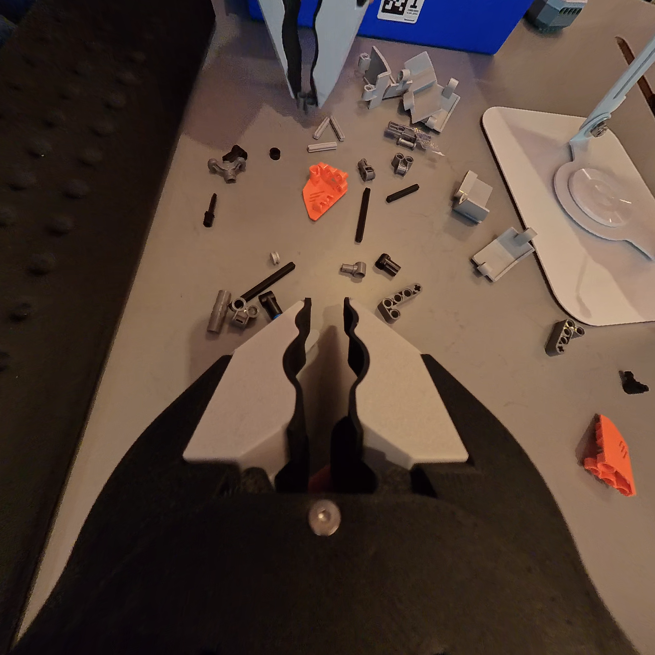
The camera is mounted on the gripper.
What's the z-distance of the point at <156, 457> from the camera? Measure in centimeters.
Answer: 6.2 centimeters.
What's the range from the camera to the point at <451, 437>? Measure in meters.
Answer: 0.068 meters.
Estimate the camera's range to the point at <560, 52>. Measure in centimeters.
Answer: 34.0 centimeters.
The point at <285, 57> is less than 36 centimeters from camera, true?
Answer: Yes.
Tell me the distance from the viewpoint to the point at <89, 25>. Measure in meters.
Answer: 0.176 meters.
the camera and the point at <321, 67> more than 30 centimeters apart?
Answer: No.
